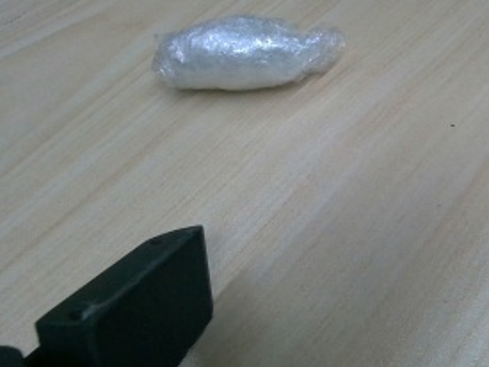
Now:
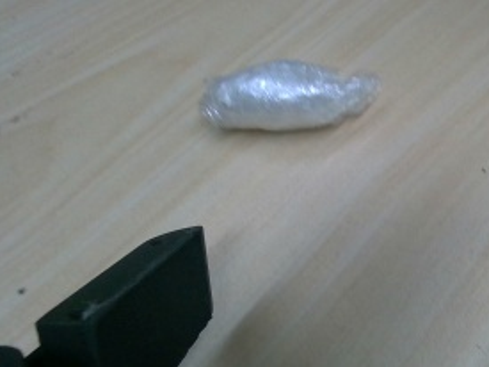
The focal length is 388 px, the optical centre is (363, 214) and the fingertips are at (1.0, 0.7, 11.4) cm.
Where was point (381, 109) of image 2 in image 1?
[346, 67]
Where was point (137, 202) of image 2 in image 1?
[88, 166]
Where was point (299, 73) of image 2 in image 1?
[256, 26]
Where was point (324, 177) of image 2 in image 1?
[286, 136]
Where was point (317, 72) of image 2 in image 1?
[275, 25]
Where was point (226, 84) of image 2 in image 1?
[178, 39]
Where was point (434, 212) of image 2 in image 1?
[402, 167]
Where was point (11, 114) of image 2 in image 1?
out of view
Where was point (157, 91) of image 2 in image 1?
[110, 54]
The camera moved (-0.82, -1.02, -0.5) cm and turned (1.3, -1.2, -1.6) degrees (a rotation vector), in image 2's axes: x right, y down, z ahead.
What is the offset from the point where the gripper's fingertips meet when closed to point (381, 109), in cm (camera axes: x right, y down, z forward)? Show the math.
Match in image 1: (346, 67)
Lens distortion: small
With the camera's turn undone = (346, 67) rotated by (-1.3, 1.2, 1.6) degrees = (358, 77)
Parallax in y = 77 - 109 = -32 px
Pixels from centre = 77 - 214 = -137 px
Depth = (focal length · move down - pixels from centre · move ahead) / parallax = (388 · (-1.02) - (-137) · (-0.5)) / (-32) = (-395.76 - 68.5) / (-32) = -464.26 / (-32) = 14.5 cm
Right of the camera = (x - centre x) · depth / focal length = (381 - 363) · 14.5 / 388 = 0.7 cm
Down from the camera = (y - centre y) · depth / focal length = (109 - 214) · 14.5 / 388 = -3.9 cm
From the fingertips = (right, down, depth) - fingertips = (0.7, -3.9, 14.5) - (1.0, 0.7, 11.4) = (-0.3, -4.6, 3.1) cm
Would closing now pinch that exact spot? no
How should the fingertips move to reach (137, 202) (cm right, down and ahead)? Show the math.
Match in image 1: (88, 166)
Lens distortion: small
With the camera's turn undone = (88, 166) rotated by (-1.3, 1.2, 1.6) degrees = (102, 168)
Parallax in x = 102 - 137 = -35 px
Pixels from centre = 102 - 363 = -261 px
Depth = (focal length · move right - pixels from centre · move ahead) / parallax = (388 · (-0.82) - (-261) · (-0.5)) / (-35) = (-318.16 - 130.5) / (-35) = -448.66 / (-35) = 12.8 cm
Right of the camera = (x - centre x) · depth / focal length = (137 - 363) · 12.8 / 388 = -7.5 cm
Down from the camera = (y - centre y) · depth / focal length = (202 - 214) · 12.8 / 388 = -0.4 cm
From the fingertips = (right, down, depth) - fingertips = (-7.5, -0.4, 12.8) - (1.0, 0.7, 11.4) = (-8.5, -1.1, 1.4) cm
Would closing now pinch that exact spot? no
